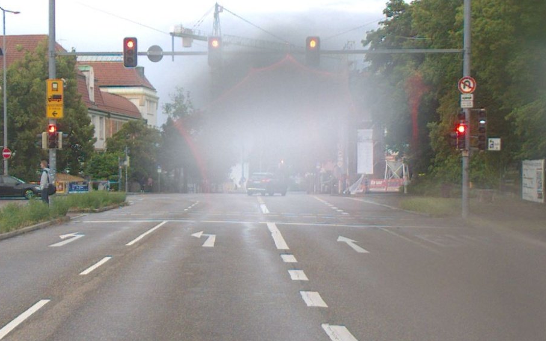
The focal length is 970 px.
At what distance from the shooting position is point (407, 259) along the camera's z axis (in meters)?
18.6

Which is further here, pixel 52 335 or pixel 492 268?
pixel 492 268

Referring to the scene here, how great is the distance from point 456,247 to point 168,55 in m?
16.5

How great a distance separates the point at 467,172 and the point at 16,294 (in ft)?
169

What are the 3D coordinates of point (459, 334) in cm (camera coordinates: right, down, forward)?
(185, 156, 995)

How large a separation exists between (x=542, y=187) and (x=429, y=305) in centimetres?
3172

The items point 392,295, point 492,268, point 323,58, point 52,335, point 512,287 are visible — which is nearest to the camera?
point 52,335

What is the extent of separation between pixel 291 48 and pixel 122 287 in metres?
23.6

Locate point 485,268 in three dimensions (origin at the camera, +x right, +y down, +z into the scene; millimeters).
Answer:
(3672, 1630, 17368)

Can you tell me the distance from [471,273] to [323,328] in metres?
7.26

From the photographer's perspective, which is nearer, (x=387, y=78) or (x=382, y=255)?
(x=382, y=255)

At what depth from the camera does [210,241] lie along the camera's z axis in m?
21.4

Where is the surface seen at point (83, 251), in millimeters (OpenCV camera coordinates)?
(-3740, 1528, 18976)

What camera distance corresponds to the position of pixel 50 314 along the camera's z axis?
32.9 ft

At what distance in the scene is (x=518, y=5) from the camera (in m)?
36.8

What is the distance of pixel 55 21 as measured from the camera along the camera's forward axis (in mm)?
35315

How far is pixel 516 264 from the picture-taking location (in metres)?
18.0

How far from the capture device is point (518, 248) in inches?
862

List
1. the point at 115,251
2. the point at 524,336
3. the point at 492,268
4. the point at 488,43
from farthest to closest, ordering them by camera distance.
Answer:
1. the point at 488,43
2. the point at 115,251
3. the point at 492,268
4. the point at 524,336

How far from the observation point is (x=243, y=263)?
659 inches

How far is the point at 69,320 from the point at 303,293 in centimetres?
398

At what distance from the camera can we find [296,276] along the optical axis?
47.9 ft

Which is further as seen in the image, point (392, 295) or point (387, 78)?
point (387, 78)
